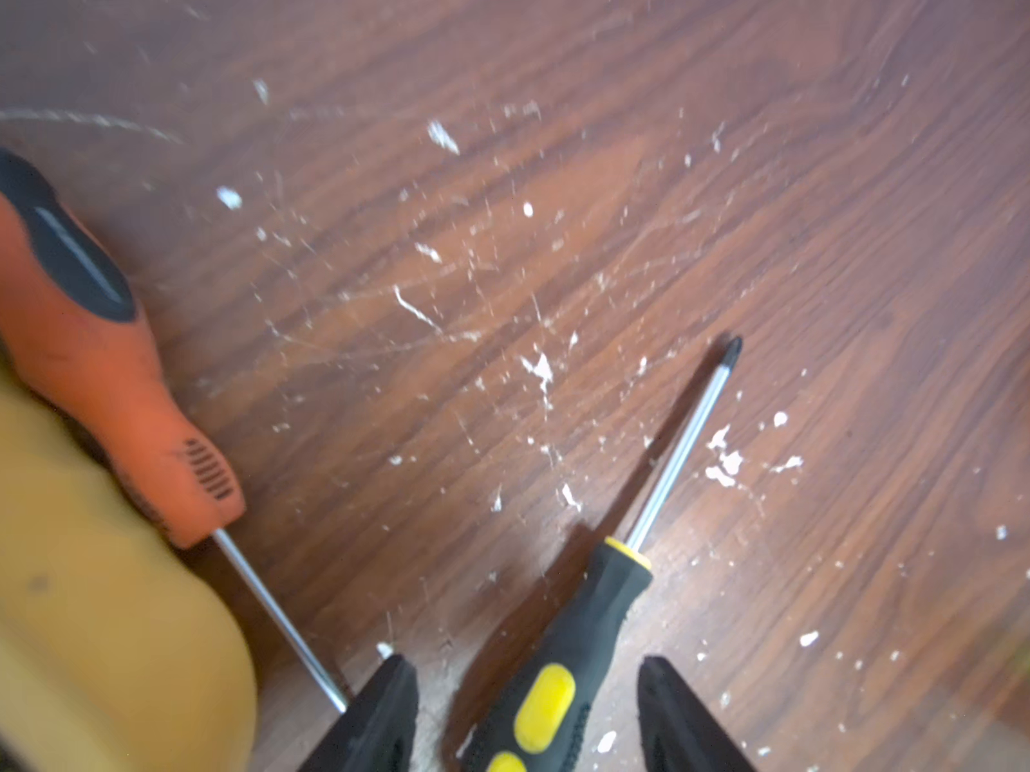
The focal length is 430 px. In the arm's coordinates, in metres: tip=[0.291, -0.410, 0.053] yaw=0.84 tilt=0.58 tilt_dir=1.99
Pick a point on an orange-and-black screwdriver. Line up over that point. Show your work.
Orange-and-black screwdriver: pixel (20, 285)
Going straight down, the gripper lands at: (494, 610)
Offset right in the image ≈ -0.094 m
Offset up in the image ≈ 0.073 m
Image right, in the arm's axes = (cos(yaw), sin(yaw)) = (cos(0.84), sin(0.84)) = (0.667, 0.745)
Image up, in the arm's axes = (-sin(yaw), cos(yaw)) = (-0.745, 0.667)
Move = offset right × image right + offset up × image up = -0.094 × (0.667, 0.745) + 0.073 × (-0.745, 0.667) = (-0.117, -0.021) m
Target = tip + move = (0.291, -0.410) + (-0.117, -0.021) = (0.174, -0.431) m
Length of the move = √((-0.117)² + (-0.021)²) = 0.119 m
Already lined up (within 0.02 m)? 0.119 ≥ 0.02, so no
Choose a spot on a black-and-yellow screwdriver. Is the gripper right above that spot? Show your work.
Black-and-yellow screwdriver: pixel (531, 733)
Going straight down, the gripper lands at: (494, 610)
Offset right in the image ≈ 0.005 m
Offset up in the image ≈ -0.020 m
Image right, in the arm's axes = (cos(yaw), sin(yaw)) = (cos(0.84), sin(0.84)) = (0.667, 0.745)
Image up, in the arm's axes = (-sin(yaw), cos(yaw)) = (-0.745, 0.667)
Move = offset right × image right + offset up × image up = 0.005 × (0.667, 0.745) + (-0.020) × (-0.745, 0.667) = (0.018, -0.010) m
Target = tip + move = (0.291, -0.410) + (0.018, -0.010) = (0.309, -0.420) m
Length of the move = √(0.018² + (-0.010)²) = 0.021 m
Lined up (within 0.02 m)? 0.021 ≥ 0.02, so no
